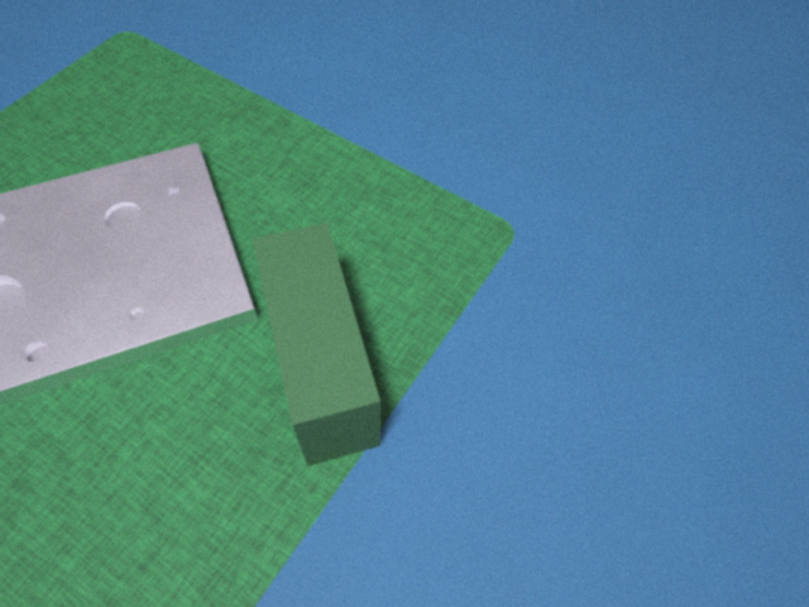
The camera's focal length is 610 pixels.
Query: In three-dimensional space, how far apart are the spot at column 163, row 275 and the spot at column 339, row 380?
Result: 14 cm.
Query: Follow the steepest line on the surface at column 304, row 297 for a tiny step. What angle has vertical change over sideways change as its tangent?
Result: 0°.
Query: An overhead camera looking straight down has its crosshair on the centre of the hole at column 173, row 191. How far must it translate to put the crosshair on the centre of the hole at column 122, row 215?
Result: 3 cm.
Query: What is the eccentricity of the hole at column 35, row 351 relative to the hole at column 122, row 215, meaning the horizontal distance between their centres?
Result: 10 cm.
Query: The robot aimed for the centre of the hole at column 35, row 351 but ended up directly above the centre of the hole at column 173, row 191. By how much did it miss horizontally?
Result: 12 cm.
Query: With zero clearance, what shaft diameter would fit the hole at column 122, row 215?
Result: 2 cm.
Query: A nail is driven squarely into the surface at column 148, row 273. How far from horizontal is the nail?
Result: 90°.
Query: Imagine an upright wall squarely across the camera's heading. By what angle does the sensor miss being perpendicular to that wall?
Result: 31°.
